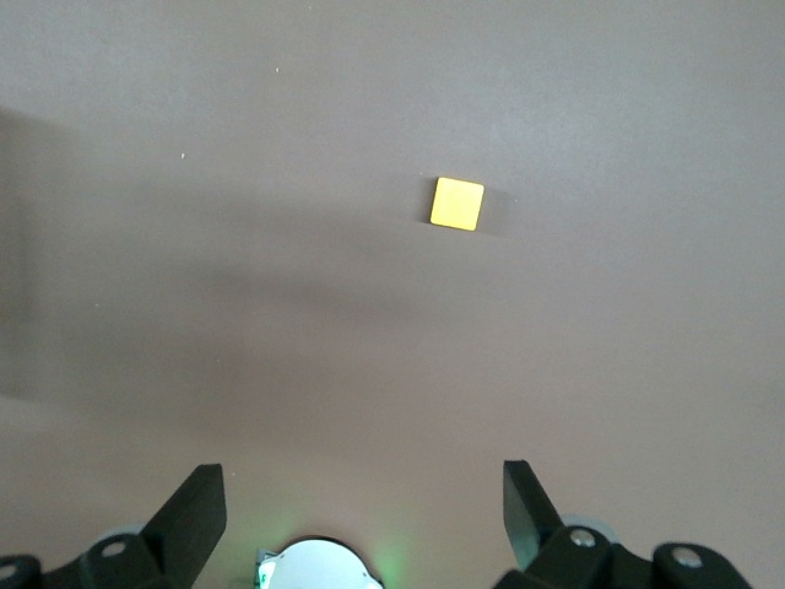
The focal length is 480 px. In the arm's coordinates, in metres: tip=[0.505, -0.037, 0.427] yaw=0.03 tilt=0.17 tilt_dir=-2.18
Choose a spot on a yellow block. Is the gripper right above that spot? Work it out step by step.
Yellow block: pixel (459, 199)
Where the gripper would land: (418, 256)
Offset right in the picture ≈ 0.046 m
Offset up in the picture ≈ 0.070 m
Picture right, in the arm's axes = (cos(yaw), sin(yaw)) = (cos(0.03), sin(0.03)) = (1.000, 0.030)
Picture up, in the arm's axes = (-sin(yaw), cos(yaw)) = (-0.030, 1.000)
Move = offset right × picture right + offset up × picture up = 0.046 × (1.000, 0.030) + 0.070 × (-0.030, 1.000) = (0.044, 0.071) m
Goal = tip + move = (0.505, -0.037) + (0.044, 0.071) = (0.549, 0.034) m
Distance to move = √(0.044² + 0.071²) = 0.084 m
Lined up (within 0.02 m)? 0.084 ≥ 0.02, so no
